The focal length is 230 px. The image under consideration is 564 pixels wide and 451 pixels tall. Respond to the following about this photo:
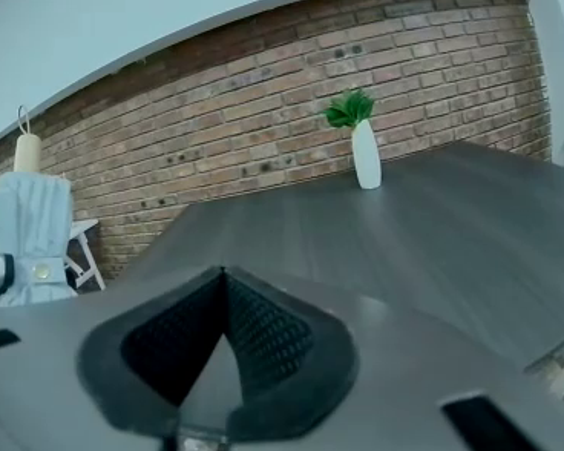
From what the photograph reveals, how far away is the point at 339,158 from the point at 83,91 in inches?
49.52

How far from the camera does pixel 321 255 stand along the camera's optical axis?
0.499m

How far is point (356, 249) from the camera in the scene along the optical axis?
48.9 cm

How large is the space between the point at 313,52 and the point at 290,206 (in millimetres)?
577

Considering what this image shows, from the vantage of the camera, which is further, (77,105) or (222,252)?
(77,105)

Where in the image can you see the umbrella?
(29,217)

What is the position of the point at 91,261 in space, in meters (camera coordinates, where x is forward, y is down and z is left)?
(1.001, 0.258, 0.975)

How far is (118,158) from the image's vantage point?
0.893 metres

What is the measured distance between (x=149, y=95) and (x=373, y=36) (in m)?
0.964

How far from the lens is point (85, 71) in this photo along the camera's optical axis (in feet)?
1.911

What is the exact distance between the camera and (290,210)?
72.0 cm

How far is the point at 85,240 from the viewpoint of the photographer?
0.958 meters

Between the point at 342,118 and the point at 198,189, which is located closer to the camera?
the point at 342,118

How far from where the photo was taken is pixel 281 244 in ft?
1.859

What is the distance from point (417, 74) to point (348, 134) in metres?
0.378

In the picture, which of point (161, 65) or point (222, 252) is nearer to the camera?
point (222, 252)

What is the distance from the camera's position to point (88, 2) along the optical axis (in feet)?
1.435

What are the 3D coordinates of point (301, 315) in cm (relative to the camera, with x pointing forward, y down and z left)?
(8.0, 3.0, -0.7)
